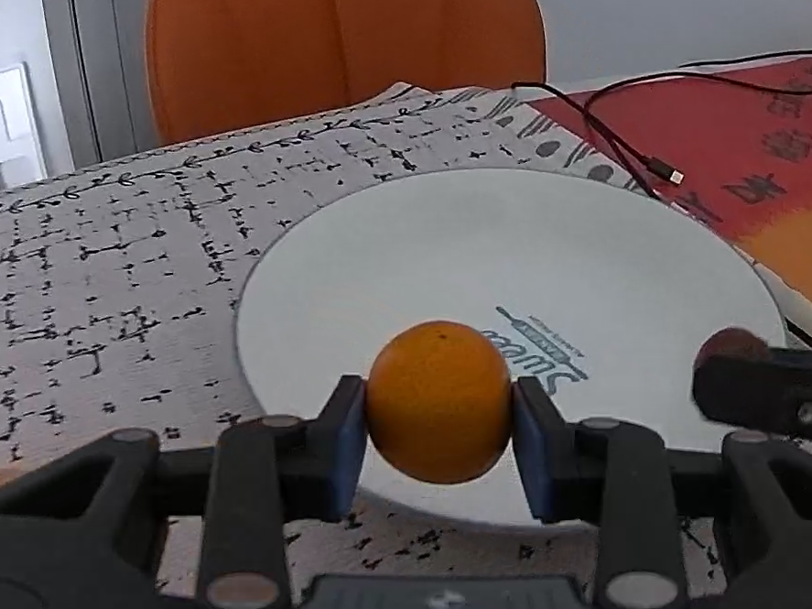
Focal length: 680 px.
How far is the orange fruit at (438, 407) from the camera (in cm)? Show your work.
Physical size ~ 3.4 cm
Edge pixels: (438, 320), (438, 483)
Apparent size = 483 - 320 = 163 px
Distance from the camera = focal length * physical size / apparent size = 680 * 3.4 / 163 = 14.2 cm
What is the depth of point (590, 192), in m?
0.323
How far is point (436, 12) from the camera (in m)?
0.779
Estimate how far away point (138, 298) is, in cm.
29.7
